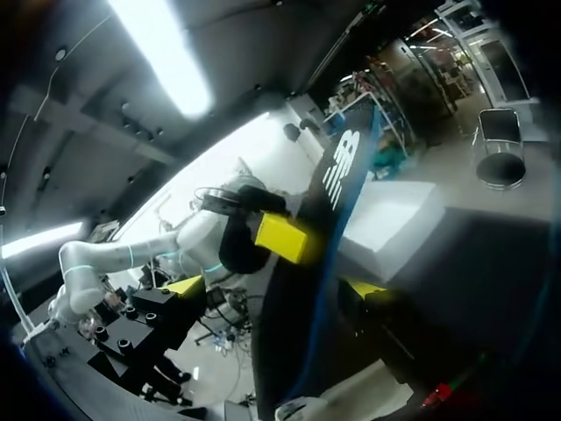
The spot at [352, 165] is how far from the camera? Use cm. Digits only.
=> 9
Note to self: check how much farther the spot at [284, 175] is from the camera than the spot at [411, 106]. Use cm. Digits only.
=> 222
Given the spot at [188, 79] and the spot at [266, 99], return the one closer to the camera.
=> spot at [188, 79]
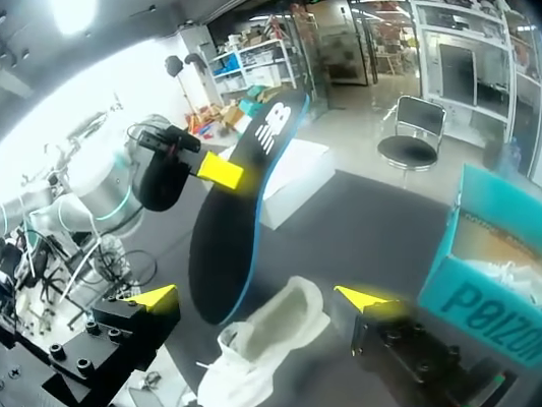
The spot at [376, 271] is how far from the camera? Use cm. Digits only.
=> 39
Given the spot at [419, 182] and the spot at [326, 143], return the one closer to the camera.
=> spot at [419, 182]
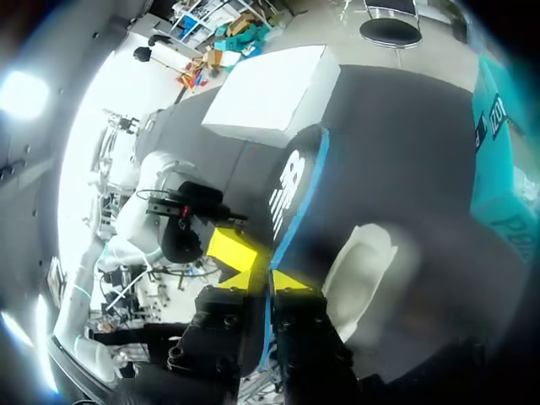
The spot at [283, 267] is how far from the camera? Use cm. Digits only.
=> 38
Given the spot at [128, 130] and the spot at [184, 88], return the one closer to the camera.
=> spot at [128, 130]
